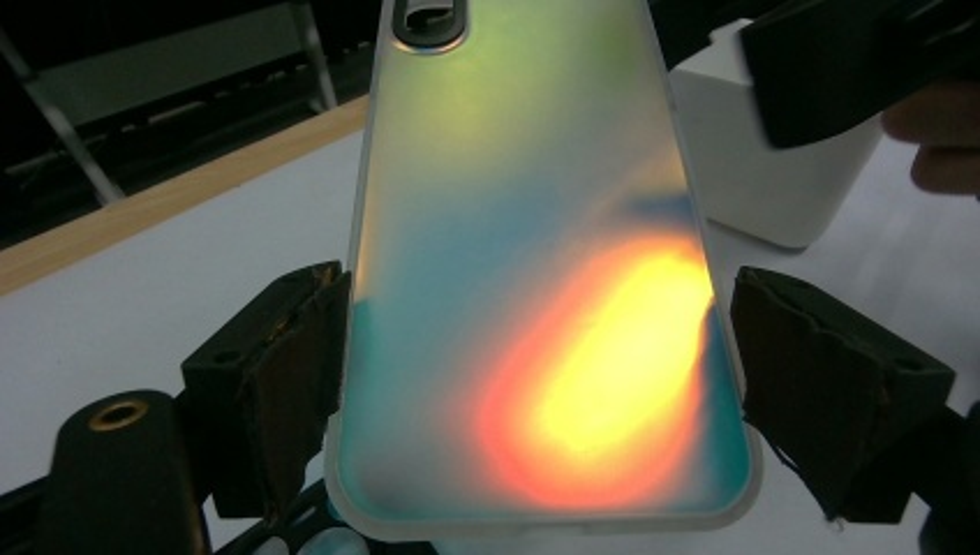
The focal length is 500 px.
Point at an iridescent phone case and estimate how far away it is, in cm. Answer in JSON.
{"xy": [539, 415], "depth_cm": 8.1}
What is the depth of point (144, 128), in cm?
185.9
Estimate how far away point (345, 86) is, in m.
2.05
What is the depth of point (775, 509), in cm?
19.9
